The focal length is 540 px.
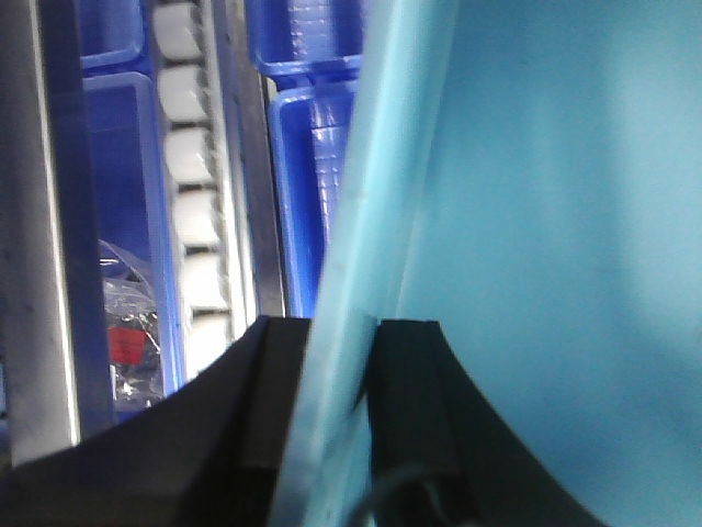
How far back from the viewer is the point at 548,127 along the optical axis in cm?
17.8

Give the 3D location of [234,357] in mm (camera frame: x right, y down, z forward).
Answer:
(-19, 21, 98)

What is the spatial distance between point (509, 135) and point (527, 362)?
75mm

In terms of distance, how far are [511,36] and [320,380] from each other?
0.150m

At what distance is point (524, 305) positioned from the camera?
17.5cm

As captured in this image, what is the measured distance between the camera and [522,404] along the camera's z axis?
17.6cm

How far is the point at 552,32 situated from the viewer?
18.5 cm

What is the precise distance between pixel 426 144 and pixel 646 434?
11.4cm

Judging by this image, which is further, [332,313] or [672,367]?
[672,367]

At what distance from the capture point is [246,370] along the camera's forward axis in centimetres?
9.3

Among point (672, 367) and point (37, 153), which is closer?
point (672, 367)

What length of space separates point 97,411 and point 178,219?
0.111 meters

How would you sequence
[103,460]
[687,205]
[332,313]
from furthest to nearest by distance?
[687,205] > [332,313] > [103,460]

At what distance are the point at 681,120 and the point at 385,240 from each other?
4.67 inches

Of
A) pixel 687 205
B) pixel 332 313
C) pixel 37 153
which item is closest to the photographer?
pixel 332 313

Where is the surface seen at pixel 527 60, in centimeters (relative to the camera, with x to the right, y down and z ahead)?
(6.4, -6.1, 18.5)

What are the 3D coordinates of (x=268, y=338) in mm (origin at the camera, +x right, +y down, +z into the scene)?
(-14, 19, 105)

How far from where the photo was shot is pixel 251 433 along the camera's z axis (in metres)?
0.085

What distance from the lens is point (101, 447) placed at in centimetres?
6.9

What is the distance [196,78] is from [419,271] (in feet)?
0.716

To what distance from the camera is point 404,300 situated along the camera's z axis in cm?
18.2

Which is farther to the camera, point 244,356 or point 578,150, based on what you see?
point 578,150

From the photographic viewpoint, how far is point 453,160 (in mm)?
184
